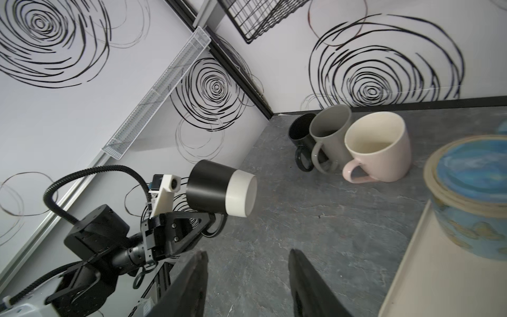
Keeping the gripper fixed, to line up with it the beige tray located at (x=449, y=283) would have to be pushed in this view to the left.
In this shot, the vertical image direction of the beige tray located at (x=449, y=283) with respect to the mug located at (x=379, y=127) is down.
Camera depth of the black handle relative to the beige tray located at (x=449, y=283): farther.
Since the beige tray located at (x=449, y=283) won't move, the black handle must go to the right in the image to meet it.
